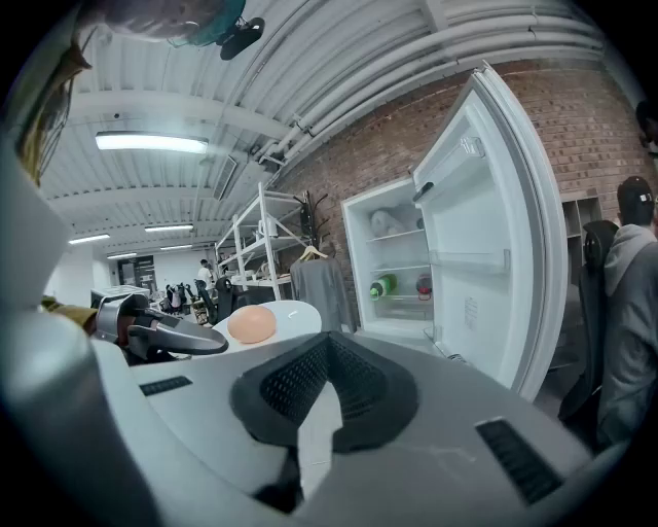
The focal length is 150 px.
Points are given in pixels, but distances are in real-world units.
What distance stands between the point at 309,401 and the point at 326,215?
181.2cm

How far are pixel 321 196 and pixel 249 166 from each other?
3.830ft

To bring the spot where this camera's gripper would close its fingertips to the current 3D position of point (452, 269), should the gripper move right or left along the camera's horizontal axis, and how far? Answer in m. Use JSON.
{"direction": "right", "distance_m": 0.427}

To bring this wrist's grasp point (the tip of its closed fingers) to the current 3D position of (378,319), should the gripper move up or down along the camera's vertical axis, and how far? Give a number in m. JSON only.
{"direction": "down", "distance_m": 0.339}

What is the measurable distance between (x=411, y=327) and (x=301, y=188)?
2.024 m

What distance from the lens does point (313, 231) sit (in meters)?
1.306

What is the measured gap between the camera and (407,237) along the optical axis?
108.9cm

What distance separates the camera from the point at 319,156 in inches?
68.69

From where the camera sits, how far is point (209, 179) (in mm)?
2176

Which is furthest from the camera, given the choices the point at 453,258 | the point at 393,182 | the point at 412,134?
the point at 412,134

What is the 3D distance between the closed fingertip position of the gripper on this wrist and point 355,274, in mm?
838

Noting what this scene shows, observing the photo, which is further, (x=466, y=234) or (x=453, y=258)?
(x=453, y=258)

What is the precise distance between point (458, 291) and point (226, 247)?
14.291 feet

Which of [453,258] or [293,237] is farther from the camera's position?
[293,237]

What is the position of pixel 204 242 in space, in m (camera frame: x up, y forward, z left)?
(0.616, 4.251, 4.090)

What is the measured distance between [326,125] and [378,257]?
1.476 m

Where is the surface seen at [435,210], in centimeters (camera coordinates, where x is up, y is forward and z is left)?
(18.5, 49.0, -38.6)

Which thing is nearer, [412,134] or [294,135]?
[412,134]

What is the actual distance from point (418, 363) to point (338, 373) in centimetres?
5.3

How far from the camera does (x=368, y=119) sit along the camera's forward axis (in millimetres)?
1265

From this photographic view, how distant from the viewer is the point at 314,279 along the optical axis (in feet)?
4.124

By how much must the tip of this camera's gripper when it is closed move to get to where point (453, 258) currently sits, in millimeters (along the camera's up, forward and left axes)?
(61, 318, -408)

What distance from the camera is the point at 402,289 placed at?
1149 mm

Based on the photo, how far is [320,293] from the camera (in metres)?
1.223

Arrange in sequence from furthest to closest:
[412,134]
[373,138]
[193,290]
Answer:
[193,290] → [373,138] → [412,134]

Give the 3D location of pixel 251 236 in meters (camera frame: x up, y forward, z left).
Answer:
(0.433, 2.506, 1.352)

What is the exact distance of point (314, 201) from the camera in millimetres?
1887
